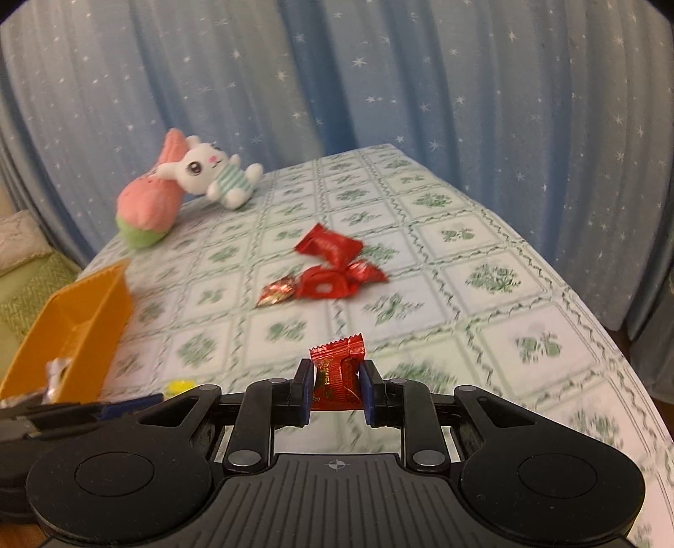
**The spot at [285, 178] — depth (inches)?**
25.3

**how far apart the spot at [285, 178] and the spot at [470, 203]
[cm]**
40.7

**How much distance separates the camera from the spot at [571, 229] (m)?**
0.835

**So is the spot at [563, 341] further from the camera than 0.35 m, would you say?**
no

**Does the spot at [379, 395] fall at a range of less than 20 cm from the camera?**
yes

